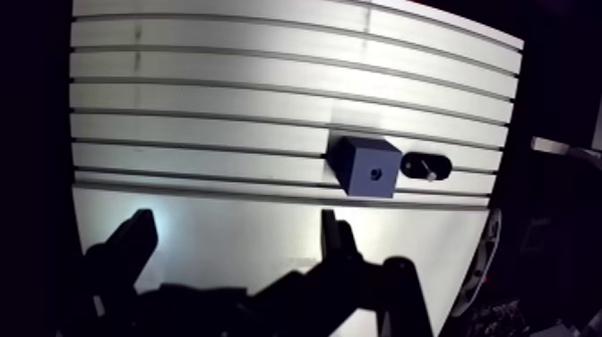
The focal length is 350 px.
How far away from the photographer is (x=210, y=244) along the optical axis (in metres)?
0.567

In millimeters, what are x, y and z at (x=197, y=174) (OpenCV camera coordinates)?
(-160, -6, 536)

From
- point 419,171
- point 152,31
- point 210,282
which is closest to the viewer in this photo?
point 152,31

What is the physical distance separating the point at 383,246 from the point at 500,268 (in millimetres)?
1934

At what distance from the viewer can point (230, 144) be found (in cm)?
52.5

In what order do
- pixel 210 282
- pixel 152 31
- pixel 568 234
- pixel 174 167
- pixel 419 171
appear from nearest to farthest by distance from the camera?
pixel 152 31, pixel 174 167, pixel 419 171, pixel 210 282, pixel 568 234

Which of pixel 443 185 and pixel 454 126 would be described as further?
pixel 443 185

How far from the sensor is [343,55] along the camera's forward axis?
497 mm

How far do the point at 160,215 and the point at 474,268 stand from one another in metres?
0.648

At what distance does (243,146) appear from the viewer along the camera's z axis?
53.1cm

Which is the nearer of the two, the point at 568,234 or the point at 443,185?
the point at 443,185

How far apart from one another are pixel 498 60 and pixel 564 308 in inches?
129.40

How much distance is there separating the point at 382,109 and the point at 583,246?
9.510 feet

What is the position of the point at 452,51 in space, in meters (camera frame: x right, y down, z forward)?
(0.265, -0.215, 0.514)

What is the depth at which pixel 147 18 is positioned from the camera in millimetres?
442

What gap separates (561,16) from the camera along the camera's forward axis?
1.253 m

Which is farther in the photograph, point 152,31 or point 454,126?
point 454,126

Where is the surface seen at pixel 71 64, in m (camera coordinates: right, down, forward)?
(-0.361, -0.180, 0.439)

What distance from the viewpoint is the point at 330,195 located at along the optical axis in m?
0.581

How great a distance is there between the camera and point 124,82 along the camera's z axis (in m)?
0.470

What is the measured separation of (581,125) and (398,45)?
214.6cm

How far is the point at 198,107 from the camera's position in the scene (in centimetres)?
49.7

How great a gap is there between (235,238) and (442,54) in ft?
1.557
